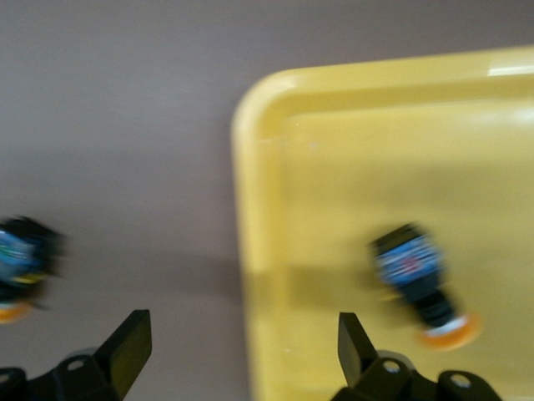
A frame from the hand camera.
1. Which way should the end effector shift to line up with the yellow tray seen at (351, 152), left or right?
right
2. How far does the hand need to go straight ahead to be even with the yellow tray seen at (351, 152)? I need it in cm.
6.6 cm
